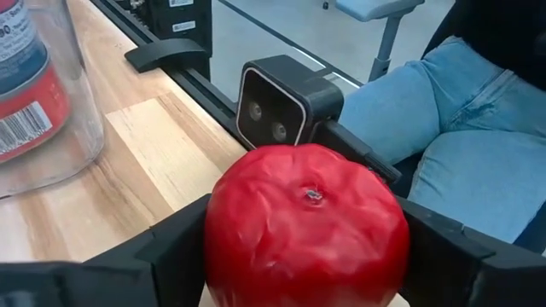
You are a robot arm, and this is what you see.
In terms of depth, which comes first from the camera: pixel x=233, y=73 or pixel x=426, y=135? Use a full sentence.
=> Of pixel x=233, y=73 and pixel x=426, y=135, the shallower in depth is pixel x=426, y=135.
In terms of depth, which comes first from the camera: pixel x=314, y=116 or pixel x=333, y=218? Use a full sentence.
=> Of pixel x=314, y=116 and pixel x=333, y=218, the shallower in depth is pixel x=333, y=218.
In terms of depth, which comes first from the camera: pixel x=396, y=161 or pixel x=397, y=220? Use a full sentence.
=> Of pixel x=396, y=161 and pixel x=397, y=220, the shallower in depth is pixel x=397, y=220.
